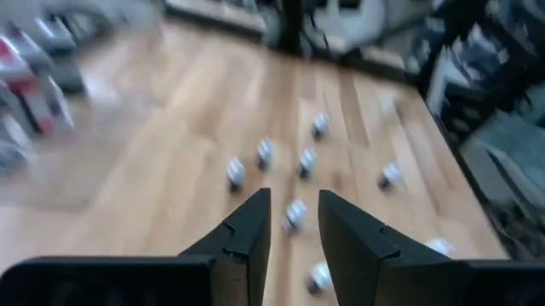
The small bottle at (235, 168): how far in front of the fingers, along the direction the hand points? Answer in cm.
21.5 centimetres in the pointing direction.
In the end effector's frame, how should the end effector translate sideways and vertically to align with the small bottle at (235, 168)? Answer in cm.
It's 5.9 centimetres left and 7.4 centimetres down.
